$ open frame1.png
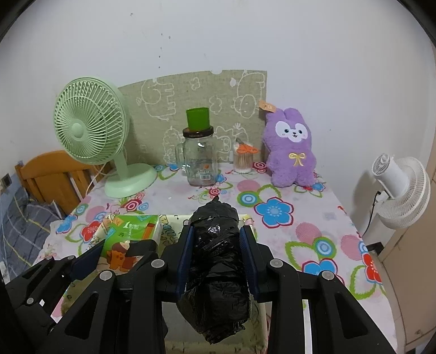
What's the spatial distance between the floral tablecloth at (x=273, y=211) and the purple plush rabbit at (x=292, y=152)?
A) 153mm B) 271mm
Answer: A)
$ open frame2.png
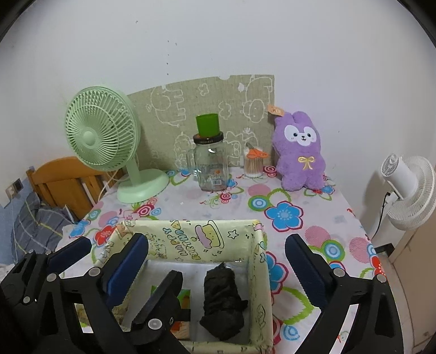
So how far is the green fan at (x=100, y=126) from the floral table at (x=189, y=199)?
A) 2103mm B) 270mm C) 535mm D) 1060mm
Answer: B)
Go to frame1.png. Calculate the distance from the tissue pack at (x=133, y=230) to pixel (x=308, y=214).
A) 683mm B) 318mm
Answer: B)
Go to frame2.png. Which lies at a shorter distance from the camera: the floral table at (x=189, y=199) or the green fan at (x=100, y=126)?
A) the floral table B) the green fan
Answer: B)
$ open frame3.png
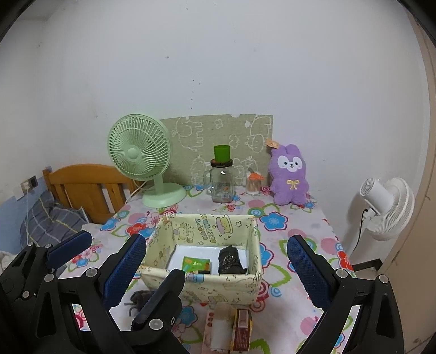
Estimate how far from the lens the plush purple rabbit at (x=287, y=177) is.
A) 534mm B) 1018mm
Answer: A)
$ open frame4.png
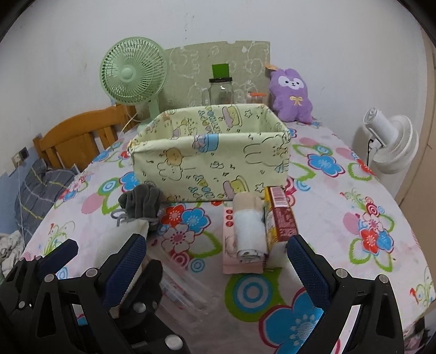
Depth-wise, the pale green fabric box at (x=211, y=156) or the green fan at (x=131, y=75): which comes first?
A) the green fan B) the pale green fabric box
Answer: B)
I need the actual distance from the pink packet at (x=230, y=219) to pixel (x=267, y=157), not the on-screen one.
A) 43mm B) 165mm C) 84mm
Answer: C)
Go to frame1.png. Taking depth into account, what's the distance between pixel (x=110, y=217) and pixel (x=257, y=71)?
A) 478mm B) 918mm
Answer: A)
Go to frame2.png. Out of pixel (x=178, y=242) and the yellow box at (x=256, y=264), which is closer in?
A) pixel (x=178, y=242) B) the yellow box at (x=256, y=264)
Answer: B)
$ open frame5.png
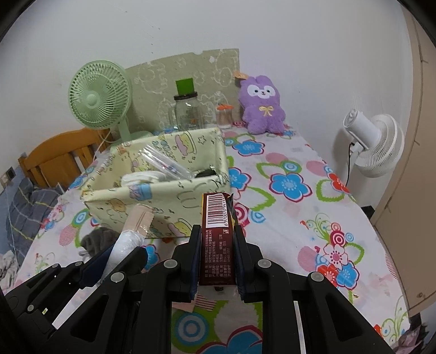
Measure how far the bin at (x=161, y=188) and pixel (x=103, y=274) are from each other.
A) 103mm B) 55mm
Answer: A)
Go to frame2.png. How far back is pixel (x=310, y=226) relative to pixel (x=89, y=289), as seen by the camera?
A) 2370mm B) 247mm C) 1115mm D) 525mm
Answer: B)
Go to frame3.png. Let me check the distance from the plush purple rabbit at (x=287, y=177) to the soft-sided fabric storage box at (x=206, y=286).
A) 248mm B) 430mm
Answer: B)
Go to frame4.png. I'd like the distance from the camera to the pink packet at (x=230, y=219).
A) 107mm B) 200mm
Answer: B)
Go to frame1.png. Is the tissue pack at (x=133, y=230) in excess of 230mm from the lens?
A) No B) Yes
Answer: A)
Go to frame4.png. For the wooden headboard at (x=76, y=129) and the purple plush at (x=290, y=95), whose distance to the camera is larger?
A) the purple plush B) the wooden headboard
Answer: B)
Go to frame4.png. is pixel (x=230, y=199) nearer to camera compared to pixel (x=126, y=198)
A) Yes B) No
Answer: B)
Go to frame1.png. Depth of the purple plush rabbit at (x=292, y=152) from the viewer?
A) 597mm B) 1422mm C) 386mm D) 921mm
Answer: C)
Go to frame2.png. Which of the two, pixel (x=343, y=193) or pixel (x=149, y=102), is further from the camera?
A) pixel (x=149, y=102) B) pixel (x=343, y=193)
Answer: B)
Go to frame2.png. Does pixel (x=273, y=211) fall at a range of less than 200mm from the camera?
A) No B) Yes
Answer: A)
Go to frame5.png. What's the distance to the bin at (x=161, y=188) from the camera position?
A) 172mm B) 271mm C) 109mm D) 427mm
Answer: A)
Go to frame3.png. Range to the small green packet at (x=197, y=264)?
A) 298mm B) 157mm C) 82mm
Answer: A)
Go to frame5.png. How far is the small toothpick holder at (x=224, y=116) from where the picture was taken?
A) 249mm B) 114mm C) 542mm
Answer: C)
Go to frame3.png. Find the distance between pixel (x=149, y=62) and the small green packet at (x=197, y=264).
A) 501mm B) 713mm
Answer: B)
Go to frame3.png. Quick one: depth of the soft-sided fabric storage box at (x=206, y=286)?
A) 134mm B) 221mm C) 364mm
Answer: B)
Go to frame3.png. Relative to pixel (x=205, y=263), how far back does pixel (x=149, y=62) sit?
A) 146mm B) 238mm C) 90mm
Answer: B)
